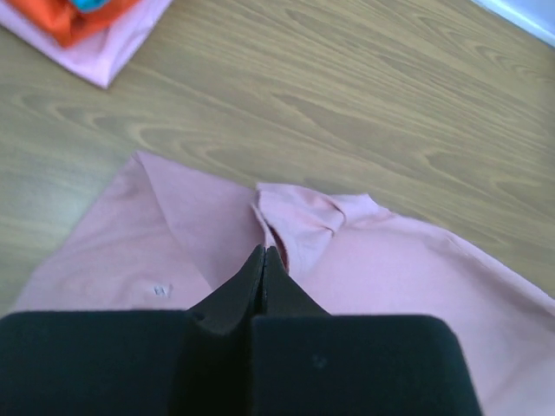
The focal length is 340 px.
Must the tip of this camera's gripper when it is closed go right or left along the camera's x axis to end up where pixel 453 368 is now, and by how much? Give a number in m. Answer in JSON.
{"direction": "right", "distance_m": 0.022}

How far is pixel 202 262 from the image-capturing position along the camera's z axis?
28.6cm

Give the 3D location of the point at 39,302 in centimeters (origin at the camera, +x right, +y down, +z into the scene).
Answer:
(-17.6, 6.6, 24.5)

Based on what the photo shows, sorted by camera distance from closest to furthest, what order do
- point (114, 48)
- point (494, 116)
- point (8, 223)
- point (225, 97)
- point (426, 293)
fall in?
1. point (8, 223)
2. point (114, 48)
3. point (225, 97)
4. point (426, 293)
5. point (494, 116)

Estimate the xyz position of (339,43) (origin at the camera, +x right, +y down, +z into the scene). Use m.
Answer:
(0.064, -0.181, 0.362)

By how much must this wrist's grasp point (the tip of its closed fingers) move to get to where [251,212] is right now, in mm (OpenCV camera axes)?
(-19, -18, 151)

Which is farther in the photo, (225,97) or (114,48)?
(225,97)

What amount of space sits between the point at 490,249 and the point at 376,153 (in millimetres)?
186

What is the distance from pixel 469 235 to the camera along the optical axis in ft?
1.287

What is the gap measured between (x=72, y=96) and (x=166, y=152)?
8.3cm

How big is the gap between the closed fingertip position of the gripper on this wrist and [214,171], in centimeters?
16.9

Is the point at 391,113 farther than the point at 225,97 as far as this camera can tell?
Yes

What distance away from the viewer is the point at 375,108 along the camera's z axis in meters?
0.368

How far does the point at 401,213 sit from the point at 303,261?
5.54 inches

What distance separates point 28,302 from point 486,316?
44.5 centimetres

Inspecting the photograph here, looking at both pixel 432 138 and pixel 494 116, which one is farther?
pixel 494 116

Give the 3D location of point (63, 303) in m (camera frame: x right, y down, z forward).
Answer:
(-0.161, 0.068, 0.250)

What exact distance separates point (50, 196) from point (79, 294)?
78mm

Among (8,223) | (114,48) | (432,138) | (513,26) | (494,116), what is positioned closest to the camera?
(8,223)

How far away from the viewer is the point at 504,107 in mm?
439

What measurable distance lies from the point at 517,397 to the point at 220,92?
468 mm

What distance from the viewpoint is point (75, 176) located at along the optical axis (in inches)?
10.35

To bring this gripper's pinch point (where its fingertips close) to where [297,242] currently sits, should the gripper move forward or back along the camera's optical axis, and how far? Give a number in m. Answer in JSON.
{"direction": "forward", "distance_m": 0.133}

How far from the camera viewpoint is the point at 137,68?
0.945 ft

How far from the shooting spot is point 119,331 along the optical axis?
3.3 centimetres

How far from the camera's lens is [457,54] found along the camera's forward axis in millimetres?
421

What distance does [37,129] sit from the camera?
25.8 cm
